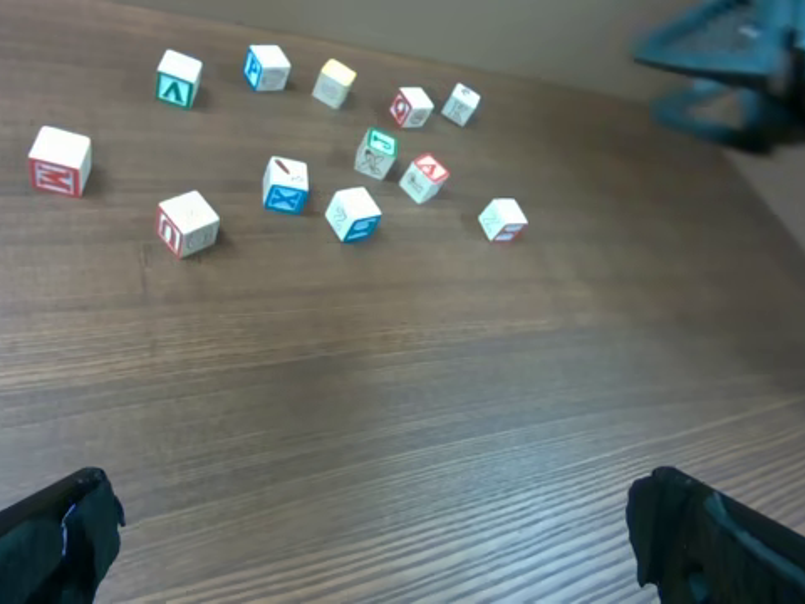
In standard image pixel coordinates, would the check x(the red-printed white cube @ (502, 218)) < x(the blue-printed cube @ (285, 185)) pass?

no

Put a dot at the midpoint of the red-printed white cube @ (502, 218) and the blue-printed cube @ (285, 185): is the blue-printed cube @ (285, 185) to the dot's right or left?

left

